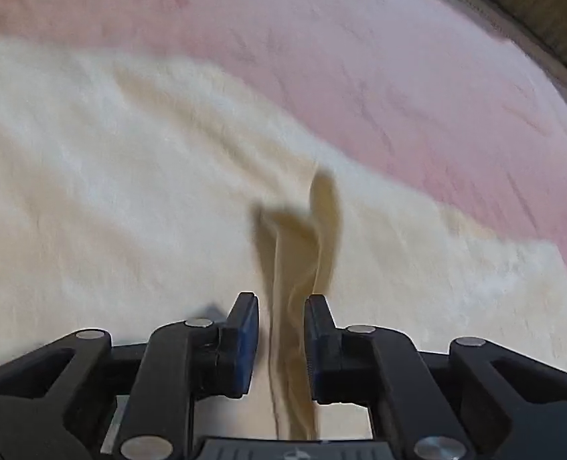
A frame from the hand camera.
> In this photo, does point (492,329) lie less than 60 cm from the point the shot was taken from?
Yes
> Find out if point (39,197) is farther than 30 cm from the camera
No
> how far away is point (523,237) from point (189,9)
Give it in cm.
29.4
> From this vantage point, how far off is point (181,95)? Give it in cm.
19.7
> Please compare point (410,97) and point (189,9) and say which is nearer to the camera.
point (189,9)
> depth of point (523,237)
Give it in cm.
35.8
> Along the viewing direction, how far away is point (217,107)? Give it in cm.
20.9
